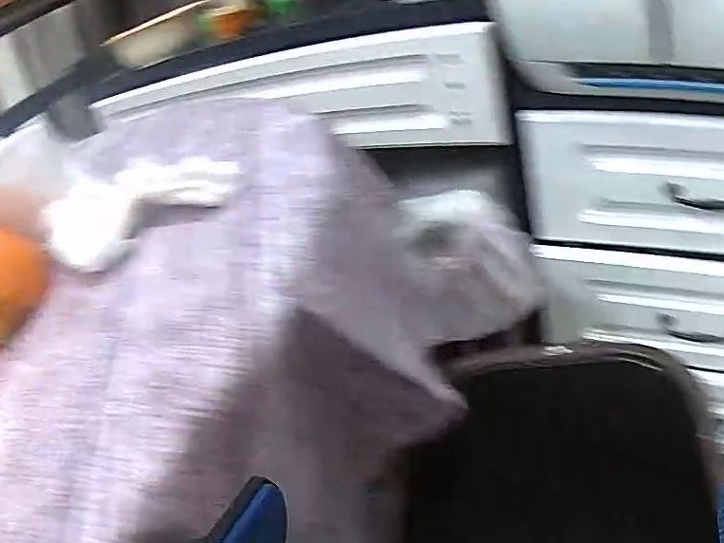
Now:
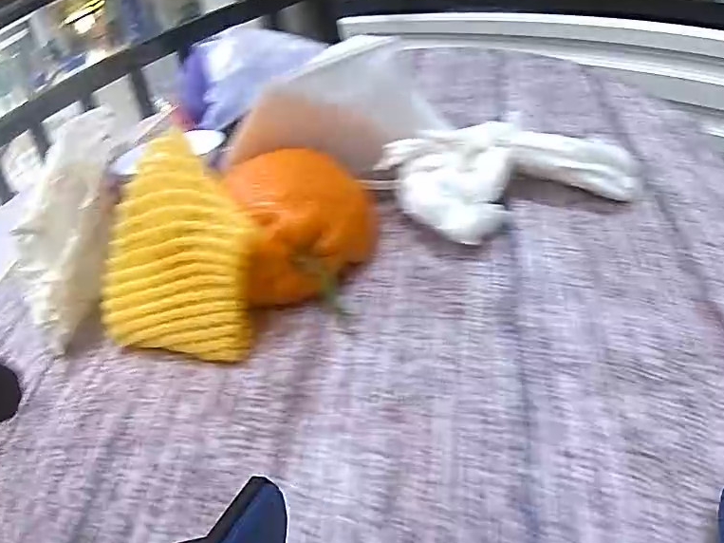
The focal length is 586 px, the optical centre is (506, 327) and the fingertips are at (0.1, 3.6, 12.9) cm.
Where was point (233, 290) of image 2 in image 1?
out of view
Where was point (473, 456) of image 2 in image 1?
[64, 416]
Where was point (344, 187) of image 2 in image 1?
[18, 251]
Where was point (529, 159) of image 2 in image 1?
[144, 192]
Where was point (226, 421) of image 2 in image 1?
out of view
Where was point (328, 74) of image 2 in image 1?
out of view
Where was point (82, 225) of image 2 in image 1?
out of view
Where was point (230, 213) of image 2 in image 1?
out of view
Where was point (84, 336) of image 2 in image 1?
out of view
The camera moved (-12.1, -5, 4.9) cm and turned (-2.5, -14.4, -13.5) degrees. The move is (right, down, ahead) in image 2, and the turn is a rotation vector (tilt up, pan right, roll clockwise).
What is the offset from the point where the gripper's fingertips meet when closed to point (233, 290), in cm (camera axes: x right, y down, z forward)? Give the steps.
Match in image 1: out of view, so can't triangulate
Depth: about 21.2 cm
Right of the camera: about -10.7 cm
Down from the camera: about -1.5 cm
From the fingertips = (right, down, depth) - fingertips = (-10.7, -1.5, 21.2) - (0.1, 3.6, 12.9) = (-10.8, -5.1, 8.3) cm
Between the fingers? no
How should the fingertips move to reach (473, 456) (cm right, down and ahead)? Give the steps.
Match in image 1: (64, 416)
Lens distortion: too large to triangulate
Depth: about 17.7 cm
Right of the camera = (x - centre x) * depth / focal length = (473 - 506) * 17.7 / 586 = -1.0 cm
Down from the camera = (y - centre y) * depth / focal length = (456 - 327) * 17.7 / 586 = 3.9 cm
From the fingertips = (right, down, depth) - fingertips = (-1.0, 3.9, 17.7) - (0.1, 3.6, 12.9) = (-1.1, 0.3, 4.8) cm
Between the fingers? no
